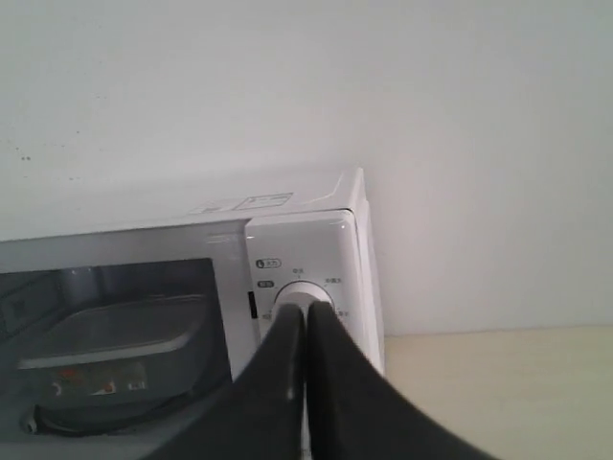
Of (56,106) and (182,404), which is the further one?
(56,106)

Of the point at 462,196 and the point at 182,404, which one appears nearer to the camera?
the point at 182,404

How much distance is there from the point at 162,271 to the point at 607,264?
0.603m

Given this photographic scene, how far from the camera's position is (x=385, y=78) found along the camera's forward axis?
0.582 metres

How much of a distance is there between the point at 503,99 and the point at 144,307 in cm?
50.5

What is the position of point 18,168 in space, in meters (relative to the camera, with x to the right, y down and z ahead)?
(-0.423, -0.063, 0.705)

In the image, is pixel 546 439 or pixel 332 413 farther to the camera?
pixel 546 439

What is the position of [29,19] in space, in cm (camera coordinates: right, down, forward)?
(-37.1, -25.7, 64.1)

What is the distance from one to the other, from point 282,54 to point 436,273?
349 mm

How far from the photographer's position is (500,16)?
54.6 centimetres

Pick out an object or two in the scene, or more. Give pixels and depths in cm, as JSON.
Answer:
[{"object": "container", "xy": [111, 336], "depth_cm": 51.1}]

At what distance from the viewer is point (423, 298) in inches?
25.28

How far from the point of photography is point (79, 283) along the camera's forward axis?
689 mm

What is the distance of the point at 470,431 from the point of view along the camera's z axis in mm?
459

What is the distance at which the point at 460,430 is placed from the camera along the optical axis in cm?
46.2

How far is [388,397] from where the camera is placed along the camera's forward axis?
0.076 m

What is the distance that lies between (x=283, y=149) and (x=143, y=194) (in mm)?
201

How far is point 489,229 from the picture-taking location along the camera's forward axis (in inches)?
23.86
